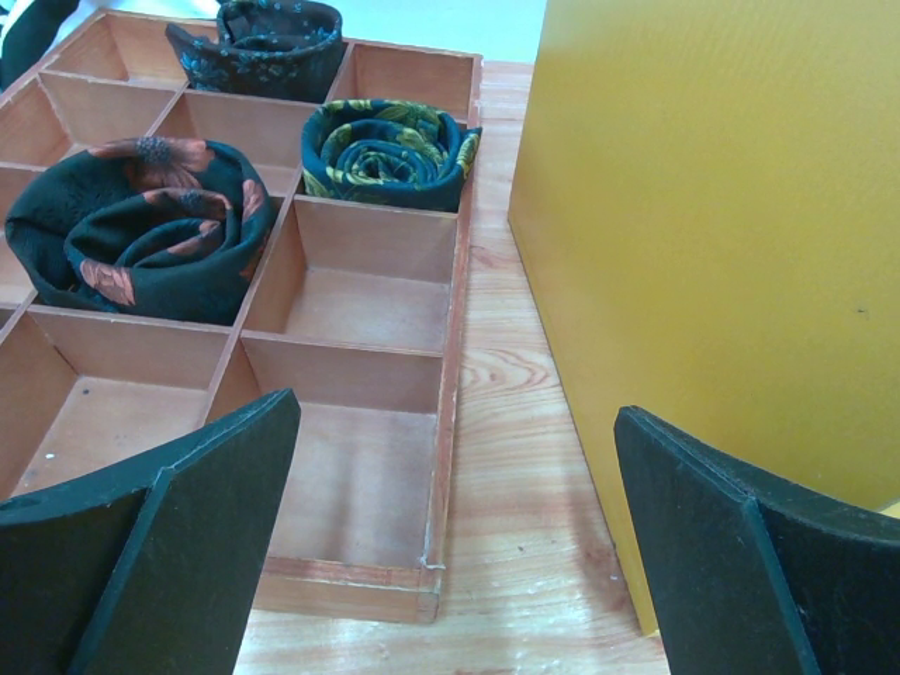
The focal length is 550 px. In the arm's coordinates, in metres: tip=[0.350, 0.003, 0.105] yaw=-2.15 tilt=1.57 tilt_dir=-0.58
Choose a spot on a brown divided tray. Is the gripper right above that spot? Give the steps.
Brown divided tray: at (352, 315)
Going straight down, the gripper lands at: (447, 484)
Gap right in the image ≈ -0.051 m
Gap up in the image ≈ 0.110 m
Image right, in the arm's axes = (cos(yaw), sin(yaw)) = (cos(-2.15), sin(-2.15)) = (-0.547, -0.837)
Image up, in the arm's axes = (-sin(yaw), cos(yaw)) = (0.837, -0.547)
Move = gap right × image right + gap up × image up = -0.051 × (-0.547, -0.837) + 0.110 × (0.837, -0.547) = (0.120, -0.017) m
New position = tip + move = (0.350, 0.003) + (0.120, -0.017) = (0.470, -0.014) m
Length of the move = √(0.120² + (-0.017)²) = 0.121 m
Lined up (within 0.02 m)? 0.121 ≥ 0.02, so no
